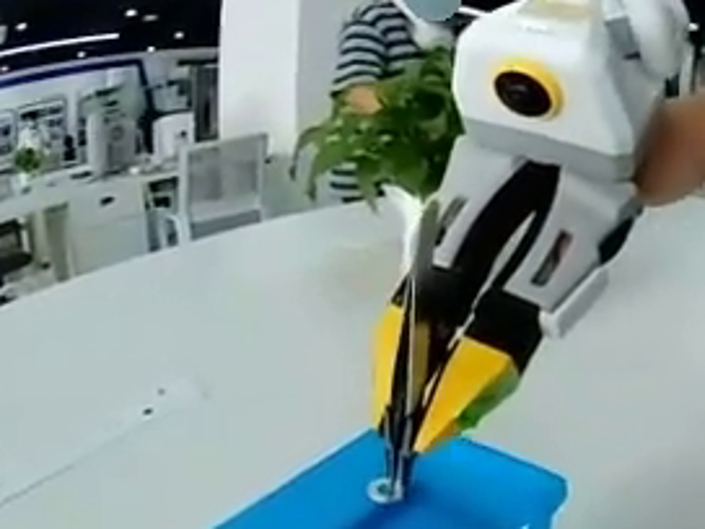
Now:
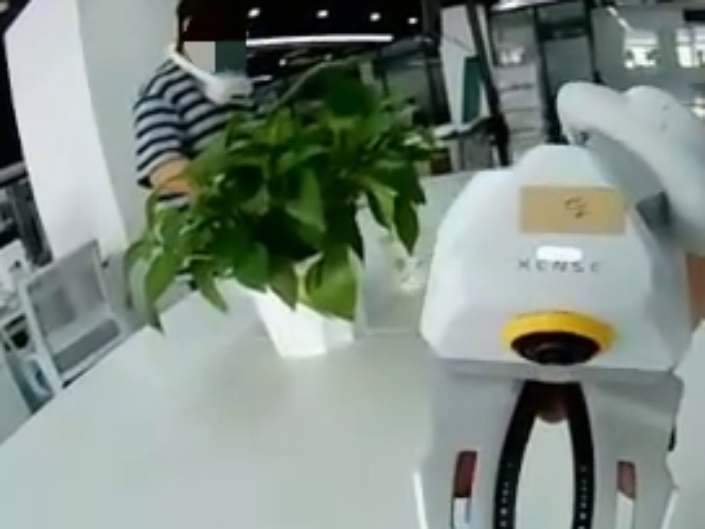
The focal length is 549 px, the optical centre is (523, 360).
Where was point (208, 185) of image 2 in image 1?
[395, 99]
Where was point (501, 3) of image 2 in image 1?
out of view
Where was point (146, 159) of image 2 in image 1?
[344, 75]
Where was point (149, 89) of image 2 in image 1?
[361, 15]
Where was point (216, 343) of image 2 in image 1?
[353, 241]
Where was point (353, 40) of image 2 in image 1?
hidden
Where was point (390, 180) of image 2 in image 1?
hidden
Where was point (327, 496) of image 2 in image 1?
hidden
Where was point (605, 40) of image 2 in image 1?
out of view
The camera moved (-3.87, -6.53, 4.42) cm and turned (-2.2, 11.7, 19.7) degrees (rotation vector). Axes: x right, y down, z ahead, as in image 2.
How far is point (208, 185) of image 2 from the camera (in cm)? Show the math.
Match in image 1: (395, 99)
Lens distortion: too large to triangulate
Estimated depth ≈ 52.0 cm
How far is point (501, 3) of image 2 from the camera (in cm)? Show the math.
Match in image 1: out of view, so can't triangulate
Estimated depth ≈ 514.3 cm
